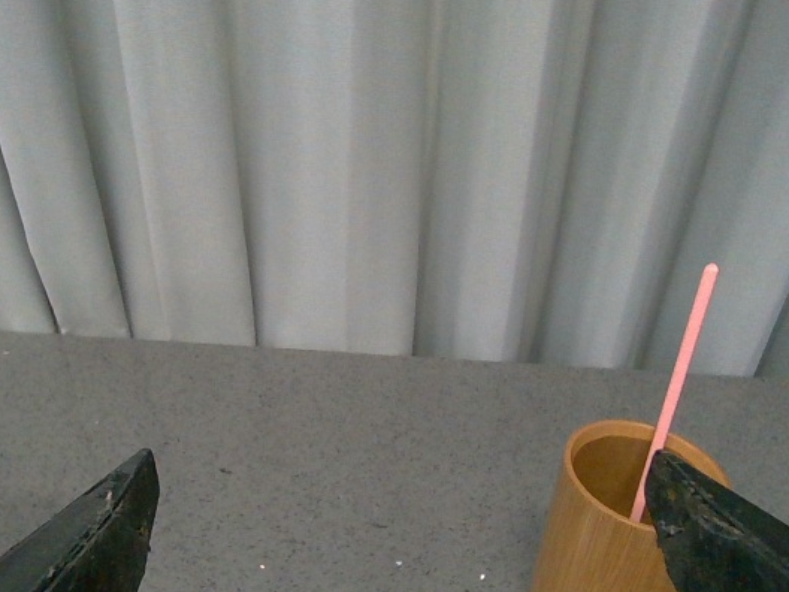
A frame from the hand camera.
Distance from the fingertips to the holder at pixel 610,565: 250 millimetres.
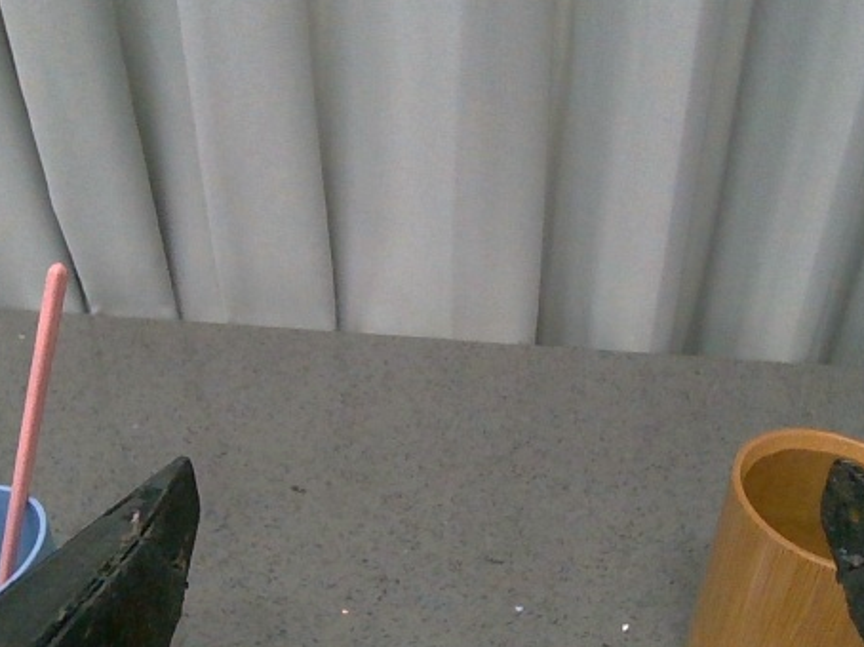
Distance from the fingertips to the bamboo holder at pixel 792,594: 247 millimetres.
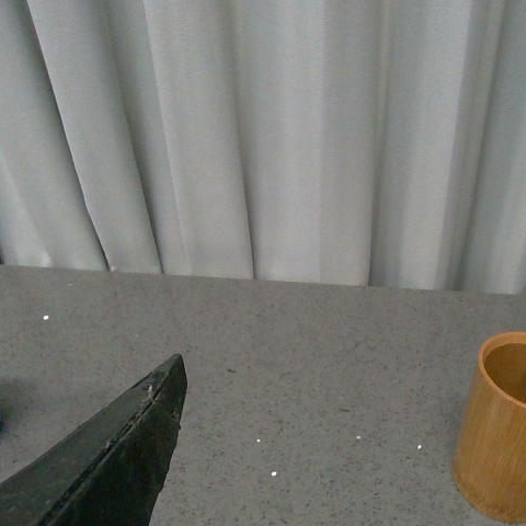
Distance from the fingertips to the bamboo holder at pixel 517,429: 242 millimetres.
